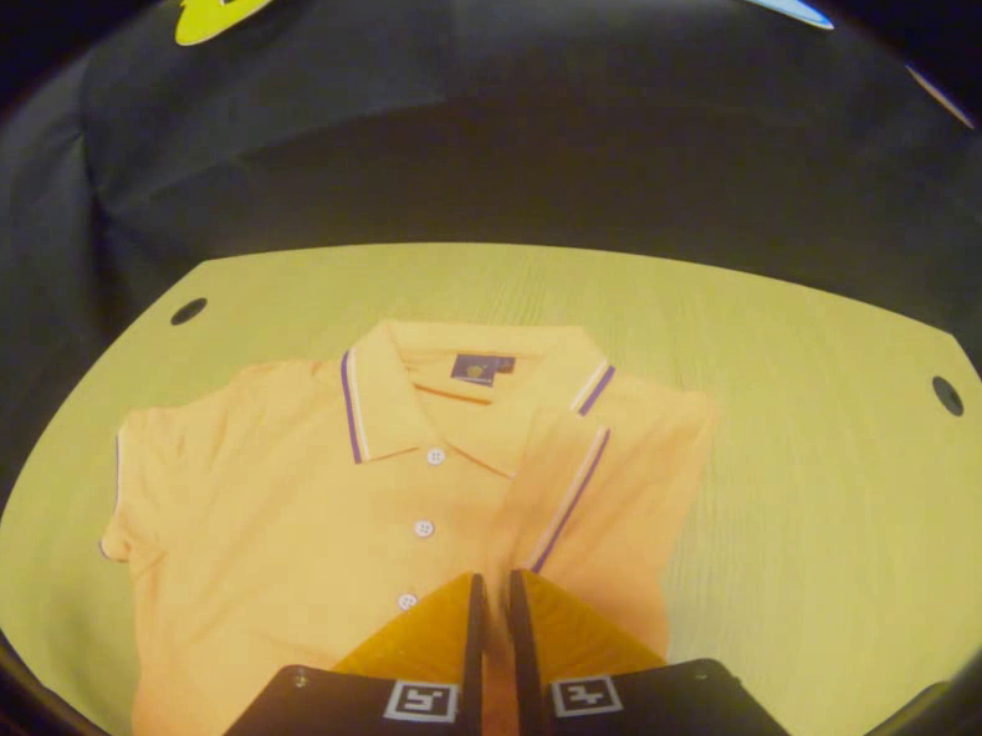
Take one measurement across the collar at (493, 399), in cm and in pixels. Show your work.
Physical size ≈ 15.6 cm
Edge pixels: (343, 394), (593, 403)
Size in pixels = √((593 - 343)² + (403 - 394)²) = 250 px
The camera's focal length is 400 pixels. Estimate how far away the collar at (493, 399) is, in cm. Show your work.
Depth = focal length · physical size / size in pixels = 400 · 15.6 / 250 = 25.0 cm
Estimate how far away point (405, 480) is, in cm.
20.1
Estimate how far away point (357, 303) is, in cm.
33.6
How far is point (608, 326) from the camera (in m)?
0.293
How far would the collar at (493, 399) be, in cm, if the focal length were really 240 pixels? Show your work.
Depth = focal length · physical size / size in pixels = 240 · 15.6 / 250 = 15.0 cm
